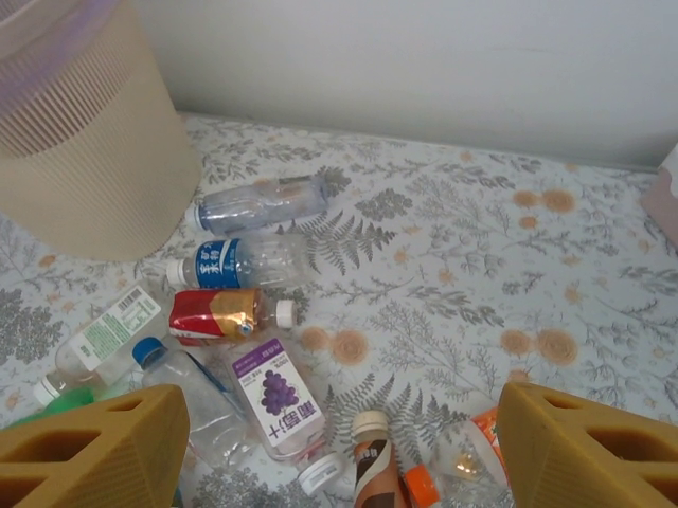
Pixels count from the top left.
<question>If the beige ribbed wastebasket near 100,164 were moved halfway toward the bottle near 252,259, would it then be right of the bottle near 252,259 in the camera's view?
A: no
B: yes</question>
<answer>A</answer>
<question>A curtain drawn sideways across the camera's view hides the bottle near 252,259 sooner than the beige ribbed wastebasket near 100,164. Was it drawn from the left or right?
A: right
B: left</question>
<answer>A</answer>
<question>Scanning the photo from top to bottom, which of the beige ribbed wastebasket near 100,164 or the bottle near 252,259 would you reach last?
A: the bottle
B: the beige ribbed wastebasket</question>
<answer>A</answer>
